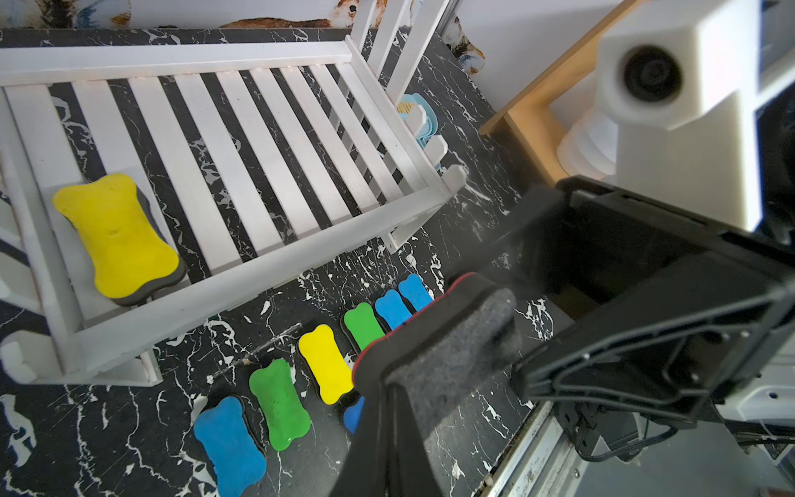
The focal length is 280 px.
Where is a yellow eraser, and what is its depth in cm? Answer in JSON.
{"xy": [319, 347], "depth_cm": 29.5}
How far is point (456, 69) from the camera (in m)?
0.66
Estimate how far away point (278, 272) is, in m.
0.19
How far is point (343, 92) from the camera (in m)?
0.32
